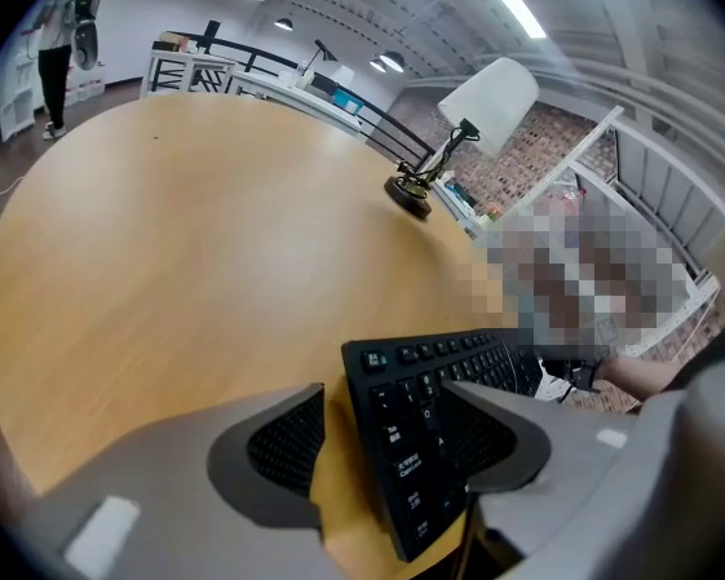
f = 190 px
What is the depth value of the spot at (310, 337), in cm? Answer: 13.1 cm
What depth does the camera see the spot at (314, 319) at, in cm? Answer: 14.2 cm
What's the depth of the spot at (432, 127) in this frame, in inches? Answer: 117.6 in
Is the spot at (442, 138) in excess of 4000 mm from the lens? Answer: No
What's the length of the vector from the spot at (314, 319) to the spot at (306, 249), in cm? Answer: 7.3 cm
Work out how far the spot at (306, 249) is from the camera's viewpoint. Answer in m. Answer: 0.181 m
